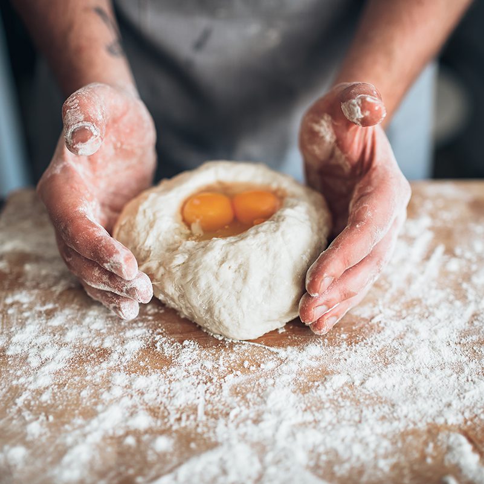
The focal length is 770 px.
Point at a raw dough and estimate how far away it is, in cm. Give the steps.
Position in the image: (233, 263)
Opposite edges: (113, 234), (311, 263)
Apparent size = sqrt((311 - 113)**2 + (263 - 234)**2) = 200 px
True size ~ 15.0 cm
Depth = focal length * true size / apparent size = 770 * 15.0 / 200 = 57.8 cm
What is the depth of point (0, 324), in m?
0.598
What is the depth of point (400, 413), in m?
0.516
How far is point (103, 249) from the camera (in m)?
0.547
